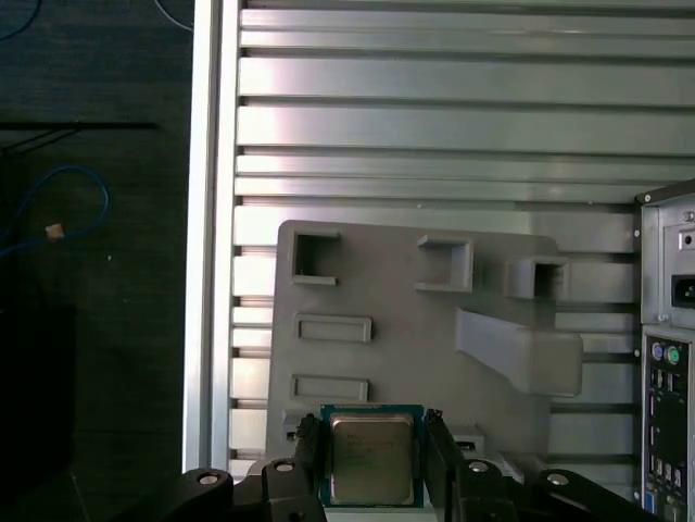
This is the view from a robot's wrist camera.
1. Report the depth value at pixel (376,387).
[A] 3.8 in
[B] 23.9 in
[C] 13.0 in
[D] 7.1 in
C
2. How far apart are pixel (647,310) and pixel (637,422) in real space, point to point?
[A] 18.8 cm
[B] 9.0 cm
B
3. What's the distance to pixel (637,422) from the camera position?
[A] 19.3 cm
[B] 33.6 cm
B
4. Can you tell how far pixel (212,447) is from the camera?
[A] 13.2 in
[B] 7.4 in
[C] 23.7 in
A
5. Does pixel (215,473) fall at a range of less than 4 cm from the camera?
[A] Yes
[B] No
B
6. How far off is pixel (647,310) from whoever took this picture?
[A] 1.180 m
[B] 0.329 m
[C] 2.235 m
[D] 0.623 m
B
